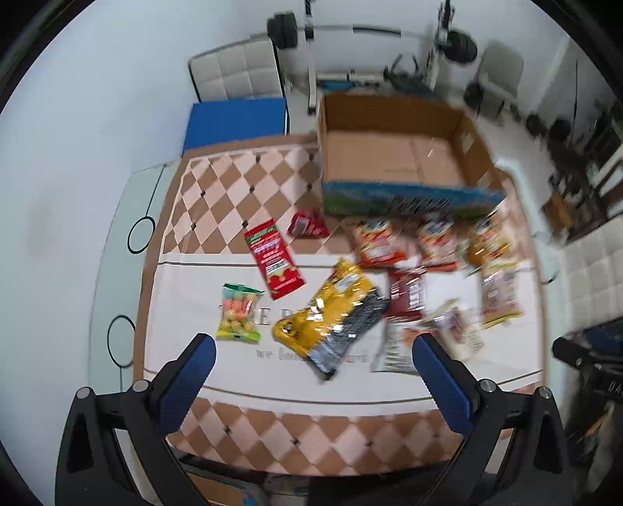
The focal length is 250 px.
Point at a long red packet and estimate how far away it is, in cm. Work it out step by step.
Position in the image: (282, 276)
Opposite edges: (258, 267), (288, 251)
Span in pixels = √((288 − 258)² + (267 − 251)²) = 34 px
Physical span ≈ 5.8 cm
Distance from the camera = focal length × physical span ÷ span in pixels = 250 × 5.8 ÷ 34 = 42.6 cm
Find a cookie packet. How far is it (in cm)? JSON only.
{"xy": [500, 303], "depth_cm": 34.9}
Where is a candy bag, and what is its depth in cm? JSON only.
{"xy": [241, 299], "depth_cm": 39.5}
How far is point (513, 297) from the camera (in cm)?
35.1
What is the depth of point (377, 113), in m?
0.473
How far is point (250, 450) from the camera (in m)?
0.307
